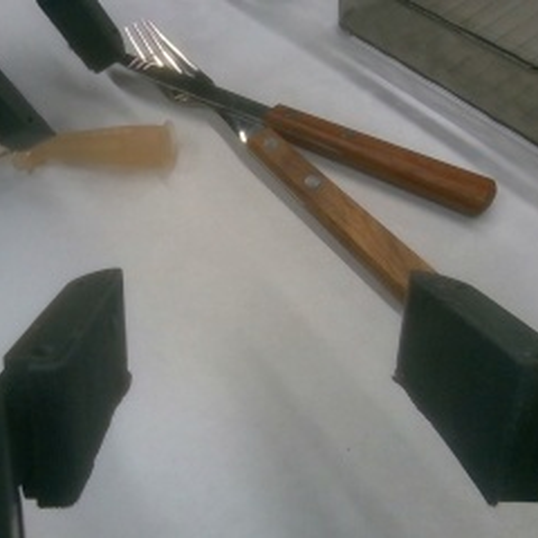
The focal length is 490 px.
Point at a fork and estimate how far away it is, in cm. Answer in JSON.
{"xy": [386, 256], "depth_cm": 17.4}
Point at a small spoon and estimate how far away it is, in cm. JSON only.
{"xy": [128, 149], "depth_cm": 21.8}
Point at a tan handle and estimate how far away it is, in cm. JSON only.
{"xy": [444, 184], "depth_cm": 18.4}
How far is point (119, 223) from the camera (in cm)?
21.3
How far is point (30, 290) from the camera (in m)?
0.202
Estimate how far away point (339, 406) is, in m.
0.160
